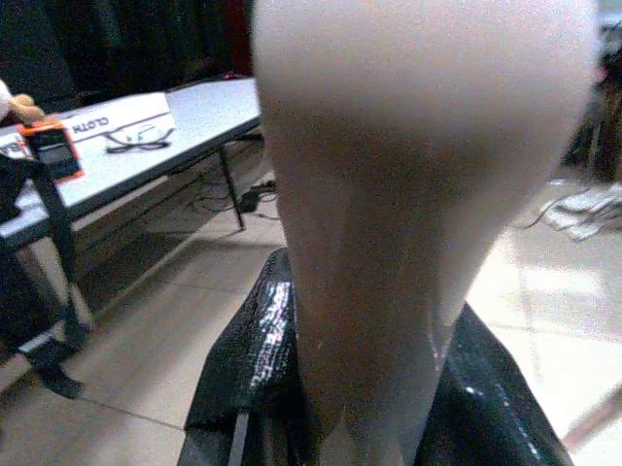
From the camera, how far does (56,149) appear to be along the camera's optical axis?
0.601 meters

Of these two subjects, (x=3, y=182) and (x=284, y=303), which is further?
(x=3, y=182)

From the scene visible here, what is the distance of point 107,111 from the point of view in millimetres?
921

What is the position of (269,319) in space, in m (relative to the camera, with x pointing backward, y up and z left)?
(-0.062, -0.013, 0.007)

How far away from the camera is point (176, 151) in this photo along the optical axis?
67.1cm

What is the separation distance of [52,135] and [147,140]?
0.185 m

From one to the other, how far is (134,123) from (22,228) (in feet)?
1.838

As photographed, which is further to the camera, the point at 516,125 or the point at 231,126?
the point at 231,126

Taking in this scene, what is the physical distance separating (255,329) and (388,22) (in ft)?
0.151

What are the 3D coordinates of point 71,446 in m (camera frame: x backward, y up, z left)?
(-0.904, -0.487, 0.557)

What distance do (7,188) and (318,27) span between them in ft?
1.848

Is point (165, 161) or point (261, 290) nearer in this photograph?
point (261, 290)

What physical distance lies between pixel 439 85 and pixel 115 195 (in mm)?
611

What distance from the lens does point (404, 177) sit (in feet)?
0.158

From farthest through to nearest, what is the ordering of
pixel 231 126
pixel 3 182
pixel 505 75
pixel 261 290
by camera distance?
pixel 231 126, pixel 3 182, pixel 261 290, pixel 505 75

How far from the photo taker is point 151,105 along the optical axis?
39.20 inches

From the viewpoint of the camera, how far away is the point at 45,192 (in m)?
0.491

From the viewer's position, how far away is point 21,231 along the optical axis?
0.469 metres

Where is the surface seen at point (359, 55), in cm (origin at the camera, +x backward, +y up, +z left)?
(-4.7, 2.1, -0.5)

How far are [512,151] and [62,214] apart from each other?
0.564 meters

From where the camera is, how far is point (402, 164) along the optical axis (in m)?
0.048

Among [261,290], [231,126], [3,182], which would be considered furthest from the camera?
[231,126]

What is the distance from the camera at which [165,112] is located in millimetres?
1015
